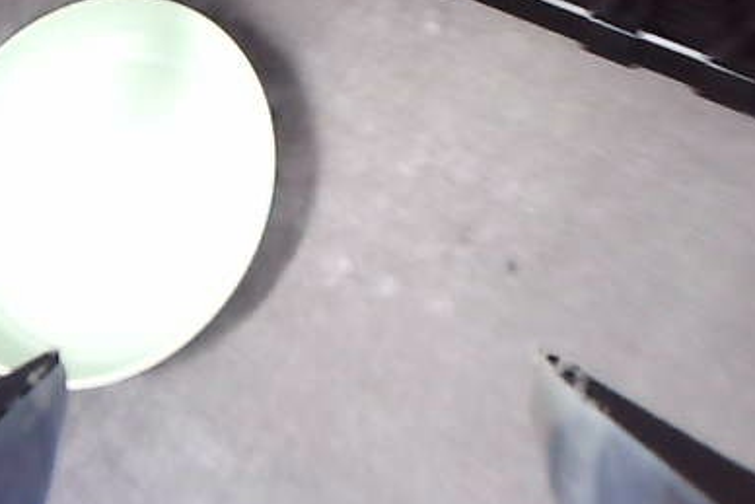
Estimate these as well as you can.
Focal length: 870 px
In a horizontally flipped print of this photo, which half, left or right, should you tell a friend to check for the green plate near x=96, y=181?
right
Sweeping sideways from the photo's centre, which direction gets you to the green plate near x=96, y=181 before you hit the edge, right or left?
left
